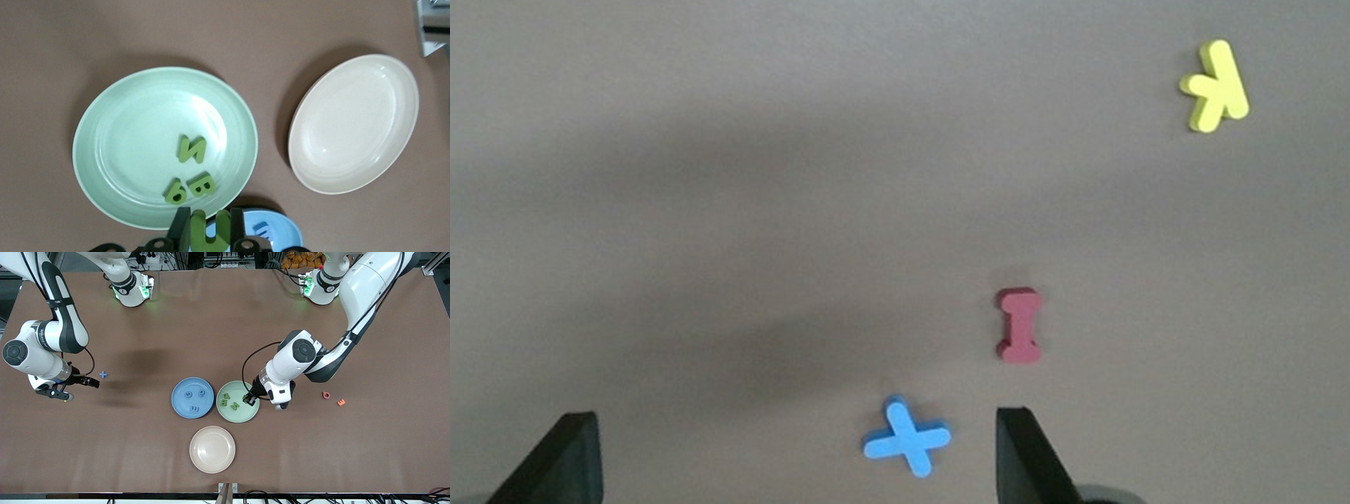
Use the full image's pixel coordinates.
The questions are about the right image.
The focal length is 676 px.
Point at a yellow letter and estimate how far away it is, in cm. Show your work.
Location: (1215, 87)
Opposite edges: (1199, 54), (1221, 119)
Size in the image = √((1221 - 1199)² + (119 - 54)²) = 69 px
Real size ≈ 2.9 cm
Distance = focal length × real size / size in the image = 676 × 2.9 / 69 = 28.4 cm
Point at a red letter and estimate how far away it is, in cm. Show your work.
Location: (1020, 327)
Opposite edges: (1019, 287), (1019, 363)
Size in the image = 363 - 287 = 76 px
Real size ≈ 3.4 cm
Distance = focal length × real size / size in the image = 676 × 3.4 / 76 = 30.2 cm
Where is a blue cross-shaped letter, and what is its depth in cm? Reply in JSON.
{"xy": [906, 438], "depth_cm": 29.4}
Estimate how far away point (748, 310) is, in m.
0.285
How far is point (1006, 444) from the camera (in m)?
0.138
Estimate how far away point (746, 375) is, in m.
0.290
